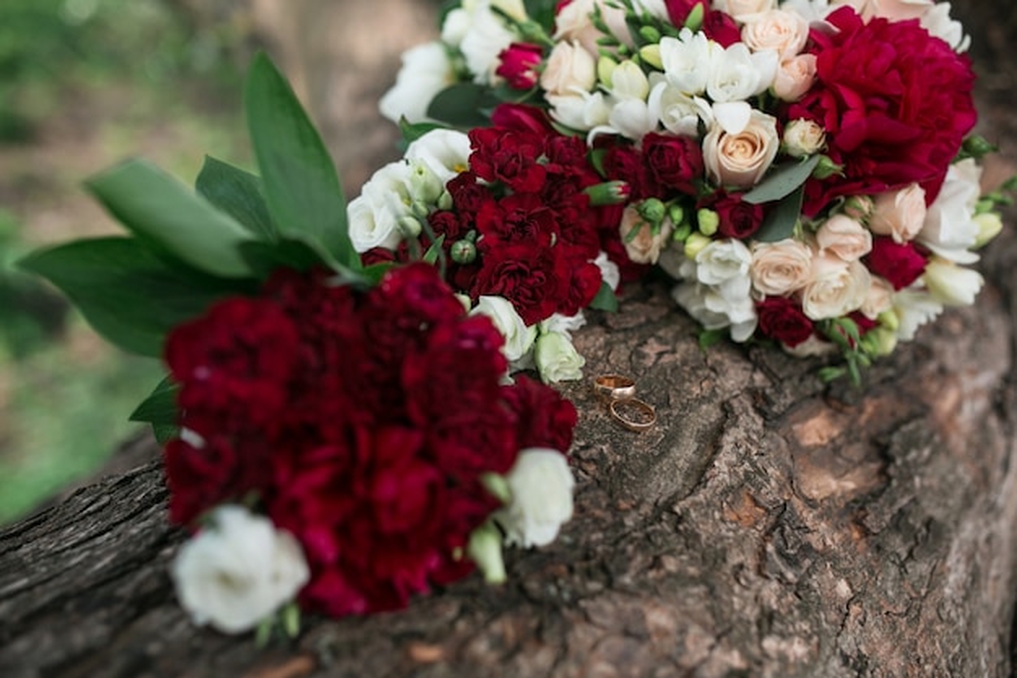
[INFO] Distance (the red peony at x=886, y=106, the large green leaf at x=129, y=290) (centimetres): 37
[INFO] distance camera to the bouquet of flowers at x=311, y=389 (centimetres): 51
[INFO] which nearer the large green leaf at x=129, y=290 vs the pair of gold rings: large green leaf
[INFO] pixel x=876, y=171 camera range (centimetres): 69
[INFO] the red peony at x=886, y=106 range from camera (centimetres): 67
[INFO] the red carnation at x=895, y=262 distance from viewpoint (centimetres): 72
